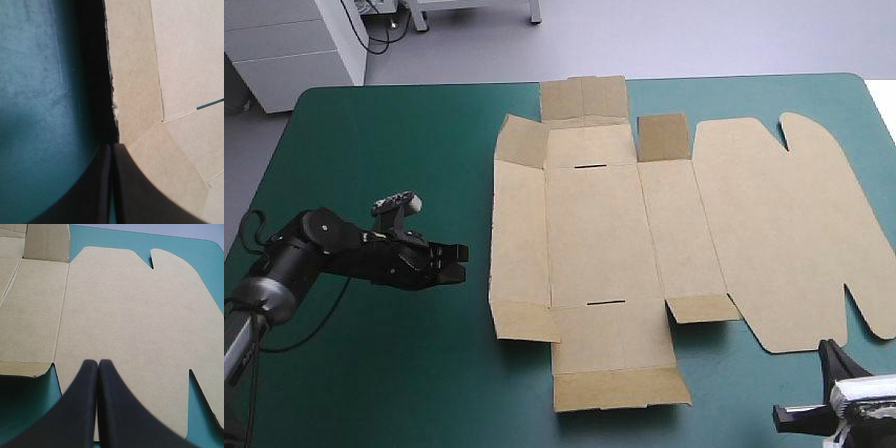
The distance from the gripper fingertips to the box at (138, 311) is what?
30.7 cm in a straight line.
